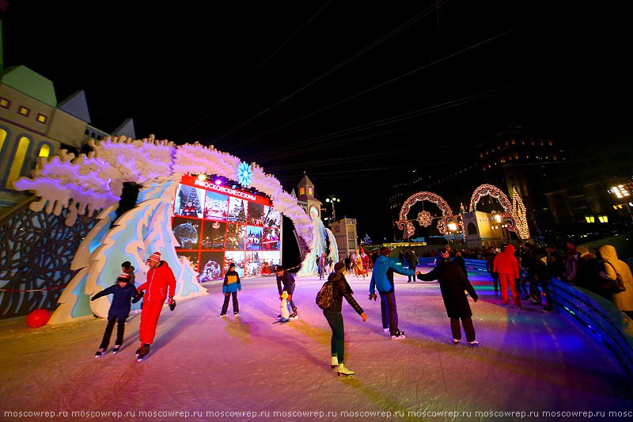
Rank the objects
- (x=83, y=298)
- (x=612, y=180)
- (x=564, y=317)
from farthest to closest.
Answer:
(x=612, y=180)
(x=83, y=298)
(x=564, y=317)

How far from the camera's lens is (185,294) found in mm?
9383

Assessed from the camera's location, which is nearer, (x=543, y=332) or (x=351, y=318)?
(x=543, y=332)

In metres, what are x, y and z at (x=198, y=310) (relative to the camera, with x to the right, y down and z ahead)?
(-3.81, 3.23, 7.29)

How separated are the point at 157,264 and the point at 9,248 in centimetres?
631

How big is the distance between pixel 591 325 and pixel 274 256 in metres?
17.6

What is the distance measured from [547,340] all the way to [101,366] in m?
7.58

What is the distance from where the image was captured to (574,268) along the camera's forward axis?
504 centimetres

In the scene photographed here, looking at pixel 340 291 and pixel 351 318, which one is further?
pixel 351 318

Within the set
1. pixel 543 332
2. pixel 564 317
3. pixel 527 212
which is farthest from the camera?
pixel 527 212

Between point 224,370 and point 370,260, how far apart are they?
56.1ft

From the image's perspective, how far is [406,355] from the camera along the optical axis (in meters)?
3.66

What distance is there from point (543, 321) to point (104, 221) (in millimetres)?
12491

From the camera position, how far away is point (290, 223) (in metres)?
19.5

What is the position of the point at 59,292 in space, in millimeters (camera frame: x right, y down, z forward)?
(-8451, 2683, 7391)

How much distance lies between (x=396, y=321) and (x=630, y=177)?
130ft

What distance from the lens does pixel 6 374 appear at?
137 inches

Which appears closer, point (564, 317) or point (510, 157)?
point (564, 317)

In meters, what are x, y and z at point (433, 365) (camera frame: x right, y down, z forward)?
(1.70, 2.25, 3.27)

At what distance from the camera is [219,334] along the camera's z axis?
5.01 meters

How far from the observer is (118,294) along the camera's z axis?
4203 millimetres

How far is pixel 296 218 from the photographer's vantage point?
53.6ft

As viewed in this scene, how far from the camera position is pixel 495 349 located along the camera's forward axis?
3.69m
